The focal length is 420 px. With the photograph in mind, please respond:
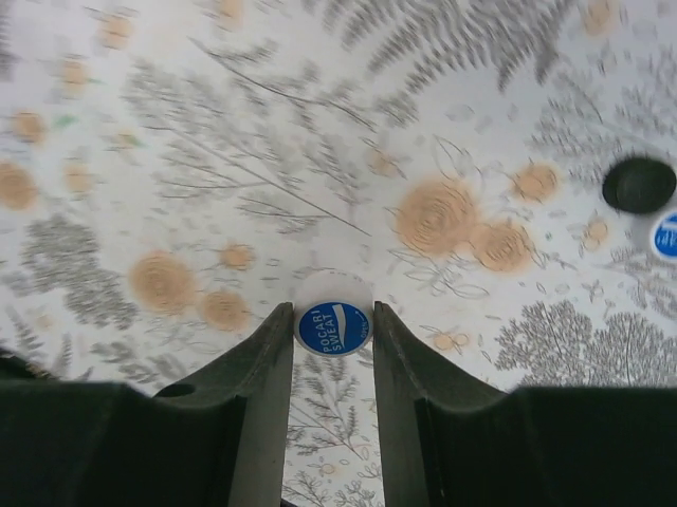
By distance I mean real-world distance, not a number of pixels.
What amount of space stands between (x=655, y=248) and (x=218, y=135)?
0.781 ft

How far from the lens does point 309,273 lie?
24.9cm

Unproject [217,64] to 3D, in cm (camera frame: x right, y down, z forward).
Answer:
(-6.3, -10.1, 21.5)

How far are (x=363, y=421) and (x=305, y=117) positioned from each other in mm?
198

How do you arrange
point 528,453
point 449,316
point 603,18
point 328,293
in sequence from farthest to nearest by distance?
point 449,316
point 603,18
point 328,293
point 528,453

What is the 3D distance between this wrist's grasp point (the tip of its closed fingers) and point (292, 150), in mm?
112

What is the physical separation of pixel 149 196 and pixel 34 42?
97mm

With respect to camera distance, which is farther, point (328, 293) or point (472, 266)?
point (472, 266)

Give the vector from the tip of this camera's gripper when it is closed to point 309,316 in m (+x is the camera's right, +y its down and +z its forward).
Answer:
(-0.009, 0.001, -0.008)

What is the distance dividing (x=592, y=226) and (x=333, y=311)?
16.8 centimetres

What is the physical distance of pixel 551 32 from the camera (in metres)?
0.197

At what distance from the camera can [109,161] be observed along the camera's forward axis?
0.778ft

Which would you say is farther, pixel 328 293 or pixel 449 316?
pixel 449 316

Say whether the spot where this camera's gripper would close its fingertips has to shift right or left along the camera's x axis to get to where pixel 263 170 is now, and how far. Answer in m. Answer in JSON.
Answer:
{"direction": "left", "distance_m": 0.040}

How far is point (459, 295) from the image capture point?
245mm

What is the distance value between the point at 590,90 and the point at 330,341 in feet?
0.591

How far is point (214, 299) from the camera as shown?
0.260 metres

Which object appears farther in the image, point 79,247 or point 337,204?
point 79,247

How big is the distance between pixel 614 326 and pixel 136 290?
29.3 cm

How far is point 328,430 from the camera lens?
0.938ft

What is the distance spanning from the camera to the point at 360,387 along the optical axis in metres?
0.272

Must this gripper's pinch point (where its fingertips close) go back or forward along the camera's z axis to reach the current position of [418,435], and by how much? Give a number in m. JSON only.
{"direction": "back", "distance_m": 0.095}

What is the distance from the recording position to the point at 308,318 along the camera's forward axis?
141 millimetres

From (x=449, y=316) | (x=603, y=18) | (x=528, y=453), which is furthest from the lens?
(x=449, y=316)

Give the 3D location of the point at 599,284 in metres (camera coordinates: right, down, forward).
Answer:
(0.149, 0.015, 0.236)

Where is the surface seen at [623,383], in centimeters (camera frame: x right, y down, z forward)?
(17.7, 7.8, 25.5)

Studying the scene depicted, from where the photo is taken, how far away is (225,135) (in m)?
0.227
